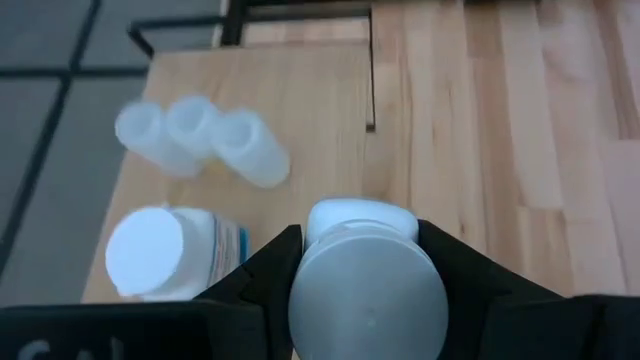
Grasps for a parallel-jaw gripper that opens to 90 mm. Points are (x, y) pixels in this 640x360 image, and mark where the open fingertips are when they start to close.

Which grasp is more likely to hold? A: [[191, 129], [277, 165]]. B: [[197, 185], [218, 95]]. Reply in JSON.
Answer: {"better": "B", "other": "finger_hits_object"}

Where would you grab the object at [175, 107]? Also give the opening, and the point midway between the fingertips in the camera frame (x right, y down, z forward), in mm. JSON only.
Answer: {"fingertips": [[195, 180], [231, 100]], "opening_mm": 63, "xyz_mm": [-75, -31, 224]}

